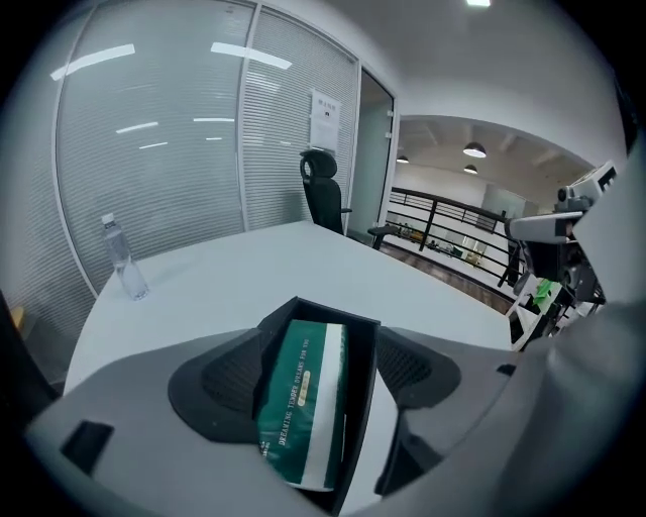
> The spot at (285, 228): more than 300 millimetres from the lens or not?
Yes
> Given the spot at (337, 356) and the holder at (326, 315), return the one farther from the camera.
holder at (326, 315)
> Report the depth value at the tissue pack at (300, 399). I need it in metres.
0.104
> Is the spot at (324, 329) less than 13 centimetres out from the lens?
No
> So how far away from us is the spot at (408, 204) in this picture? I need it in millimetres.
2276
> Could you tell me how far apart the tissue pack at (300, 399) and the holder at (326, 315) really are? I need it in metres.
0.111
